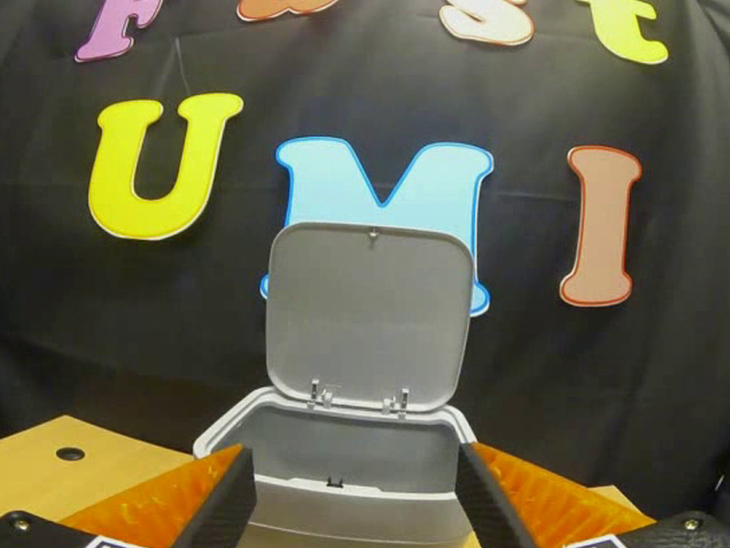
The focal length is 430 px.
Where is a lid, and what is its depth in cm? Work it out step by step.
Position in the image: (367, 326)
Opposite edges: (267, 309), (467, 324)
Size in pixels = √((467 − 267)² + (324 − 309)²) = 201 px
True size ≈ 19.4 cm
Distance = focal length × true size / size in pixels = 430 × 19.4 / 201 = 41.5 cm
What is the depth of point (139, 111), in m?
0.66
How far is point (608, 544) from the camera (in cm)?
6.2
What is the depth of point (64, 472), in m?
0.48
